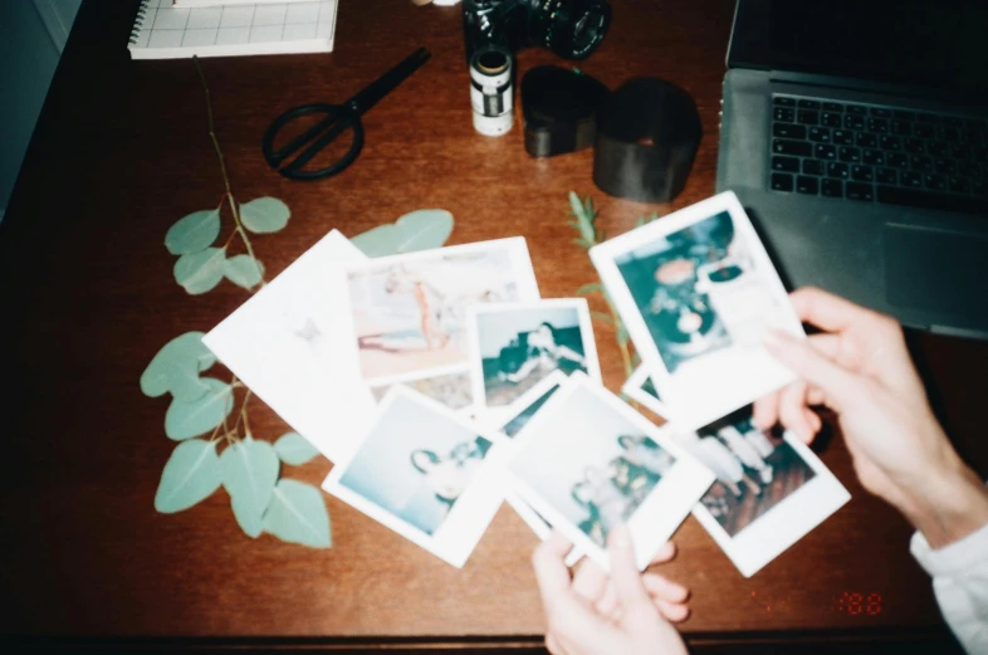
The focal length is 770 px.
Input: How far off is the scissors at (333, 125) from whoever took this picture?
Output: 23.4 in.
